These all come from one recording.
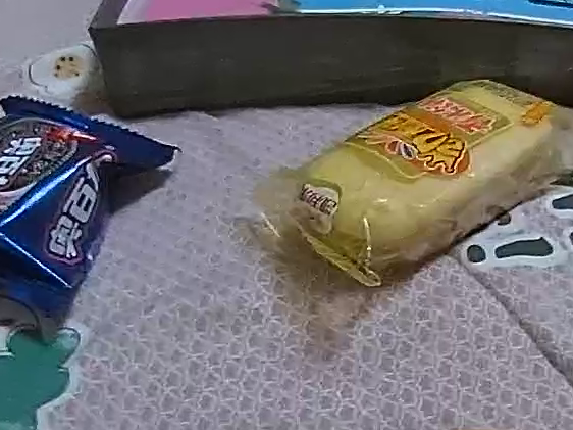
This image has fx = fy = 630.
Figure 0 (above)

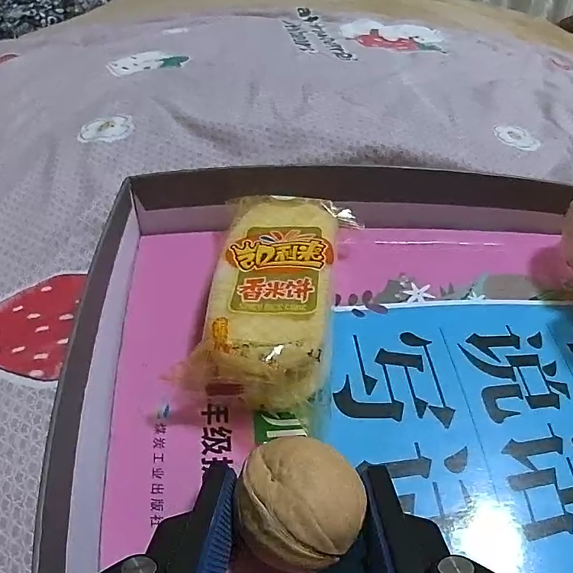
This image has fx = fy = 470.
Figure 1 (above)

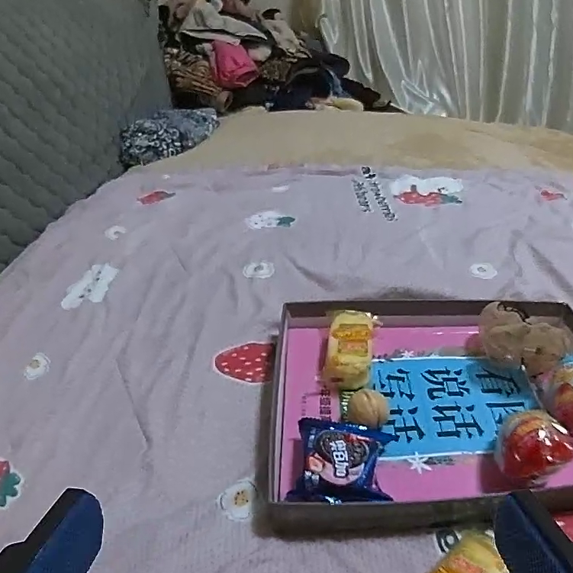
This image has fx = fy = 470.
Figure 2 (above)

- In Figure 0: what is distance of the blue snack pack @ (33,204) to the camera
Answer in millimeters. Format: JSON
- {"result_mm": 143}
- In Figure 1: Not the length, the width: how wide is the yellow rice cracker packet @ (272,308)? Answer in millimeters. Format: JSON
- {"result_mm": 39}
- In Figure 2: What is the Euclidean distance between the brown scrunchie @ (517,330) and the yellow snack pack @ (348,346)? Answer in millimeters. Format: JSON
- {"result_mm": 152}
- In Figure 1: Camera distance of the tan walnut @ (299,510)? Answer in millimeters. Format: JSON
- {"result_mm": 100}
